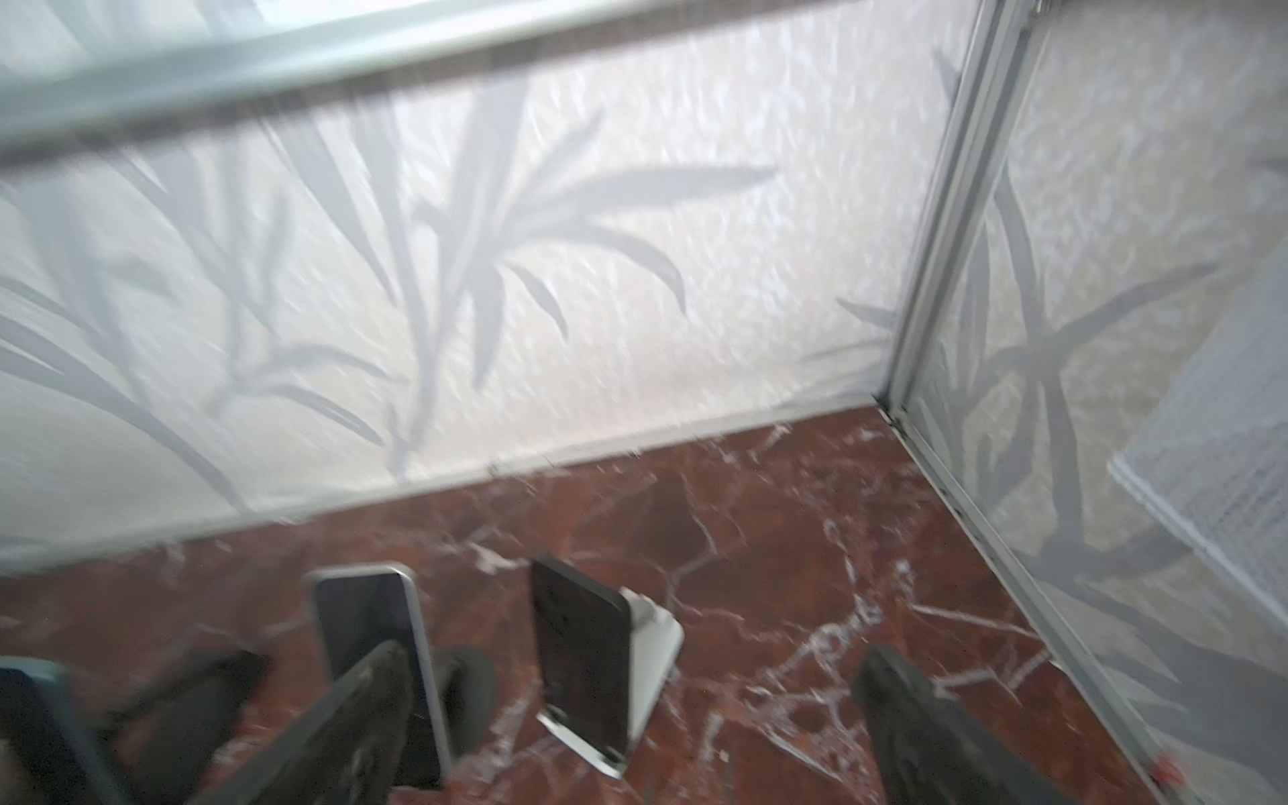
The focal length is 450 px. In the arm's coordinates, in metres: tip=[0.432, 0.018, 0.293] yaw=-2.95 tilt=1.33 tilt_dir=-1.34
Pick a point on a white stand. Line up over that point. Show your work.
White stand: at (655, 648)
Where the gripper would land: below the picture
Error right in the picture ≈ -0.024 m
Error up in the picture ≈ 0.115 m
Picture right, in the arm's axes = (cos(yaw), sin(yaw)) = (cos(-2.95), sin(-2.95)) = (-0.982, -0.190)
Picture up, in the arm's axes = (-sin(yaw), cos(yaw)) = (0.190, -0.982)
Move = error right × picture right + error up × picture up = -0.024 × (-0.982, -0.190) + 0.115 × (0.190, -0.982) = (0.045, -0.108) m
New position = tip + move = (0.432, 0.018) + (0.045, -0.108) = (0.477, -0.090) m
Distance to move = √(0.045² + (-0.108)²) = 0.117 m
Lined up before the move (within 0.02 m)? 0.117 ≥ 0.02, so no
